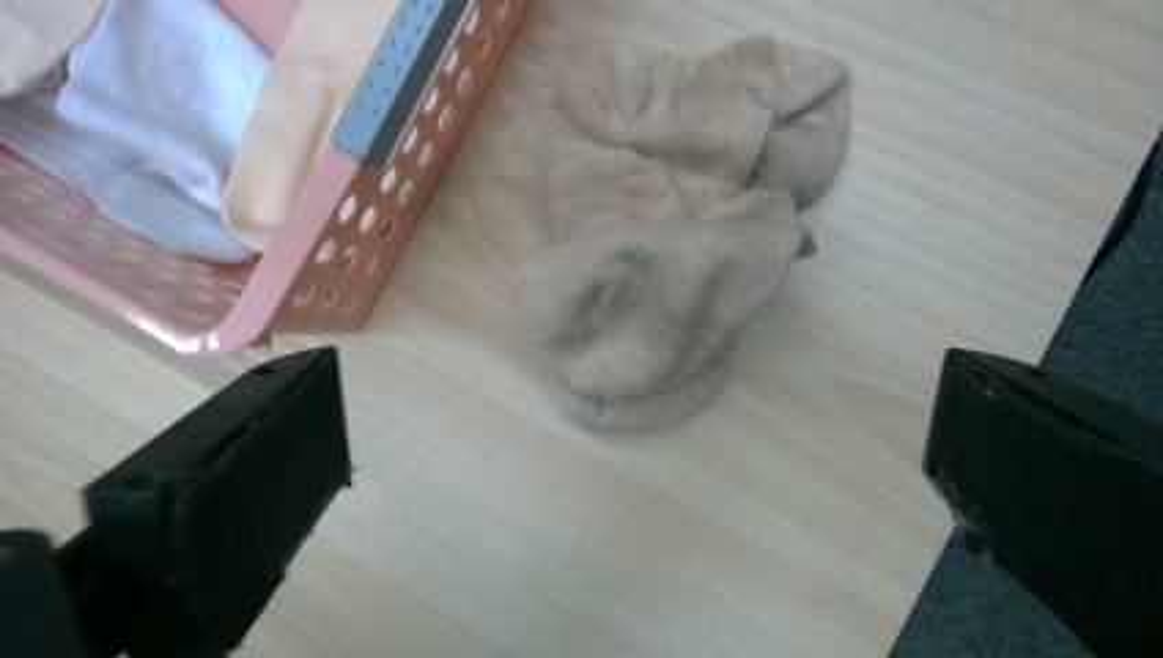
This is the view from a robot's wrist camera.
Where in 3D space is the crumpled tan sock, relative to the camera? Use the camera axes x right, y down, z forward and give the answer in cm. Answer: 3.0, -1.7, 19.4
